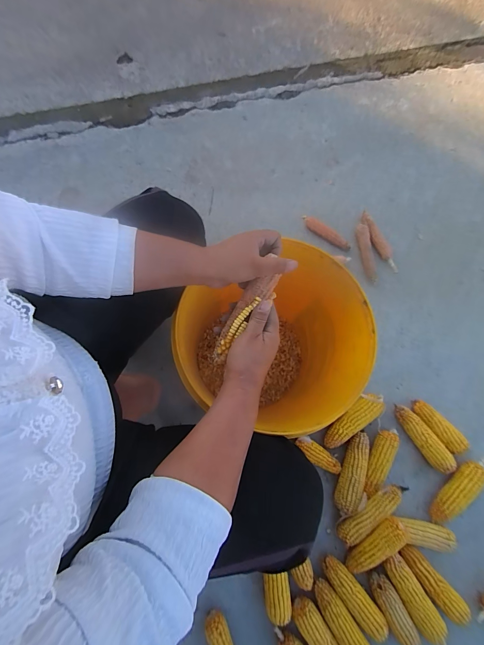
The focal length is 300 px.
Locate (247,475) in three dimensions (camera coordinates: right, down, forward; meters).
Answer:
(0.004, 0.188, 0.371)

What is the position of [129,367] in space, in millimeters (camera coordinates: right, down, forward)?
(-289, 112, 737)

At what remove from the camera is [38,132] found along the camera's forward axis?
0.84 meters

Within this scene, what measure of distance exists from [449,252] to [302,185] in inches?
18.66

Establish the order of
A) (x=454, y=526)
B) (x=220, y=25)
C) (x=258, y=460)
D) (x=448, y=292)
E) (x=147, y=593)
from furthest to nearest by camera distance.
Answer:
(x=220, y=25), (x=448, y=292), (x=454, y=526), (x=258, y=460), (x=147, y=593)

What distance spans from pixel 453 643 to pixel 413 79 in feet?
5.21

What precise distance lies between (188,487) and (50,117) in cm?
111.0

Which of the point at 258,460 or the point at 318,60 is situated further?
the point at 318,60

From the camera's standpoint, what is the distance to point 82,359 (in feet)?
1.16

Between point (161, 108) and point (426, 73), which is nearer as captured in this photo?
point (161, 108)

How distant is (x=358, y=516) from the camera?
662 mm

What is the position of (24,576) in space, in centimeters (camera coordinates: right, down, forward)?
(-11.4, 13.1, 15.1)

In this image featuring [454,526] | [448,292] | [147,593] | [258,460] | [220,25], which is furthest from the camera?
[220,25]

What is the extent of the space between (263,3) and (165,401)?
53.72 inches

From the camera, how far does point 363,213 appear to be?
0.87 meters

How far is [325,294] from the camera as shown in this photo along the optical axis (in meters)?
0.54

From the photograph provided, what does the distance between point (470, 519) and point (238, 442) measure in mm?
769

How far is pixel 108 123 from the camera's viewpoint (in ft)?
2.87

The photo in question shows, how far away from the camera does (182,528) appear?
25.4cm

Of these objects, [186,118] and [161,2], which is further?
[161,2]

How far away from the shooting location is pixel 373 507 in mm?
663

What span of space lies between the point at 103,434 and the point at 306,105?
1101mm

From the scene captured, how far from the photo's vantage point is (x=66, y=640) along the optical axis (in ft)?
0.54
